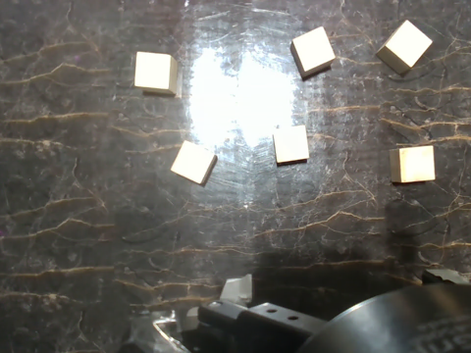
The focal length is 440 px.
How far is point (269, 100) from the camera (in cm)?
42.4
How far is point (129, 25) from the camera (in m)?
0.42
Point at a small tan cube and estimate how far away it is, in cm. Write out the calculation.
Pixel: (413, 158)
Edge pixels: (390, 166), (433, 162)
Size in pixels = sqrt((433 - 390)^2 + (166 - 162)^2) = 43 px
Actual size ≈ 3.7 cm
Distance = focal length * actual size / size in pixels = 440 * 3.7 / 43 = 37.9 cm
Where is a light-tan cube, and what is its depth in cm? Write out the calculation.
Pixel: (156, 65)
Edge pixels: (136, 71), (177, 74)
Size in pixels = sqrt((177 - 136)^2 + (74 - 71)^2) = 41 px
Actual size ≈ 3.7 cm
Distance = focal length * actual size / size in pixels = 440 * 3.7 / 41 = 39.7 cm
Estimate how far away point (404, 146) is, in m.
0.42
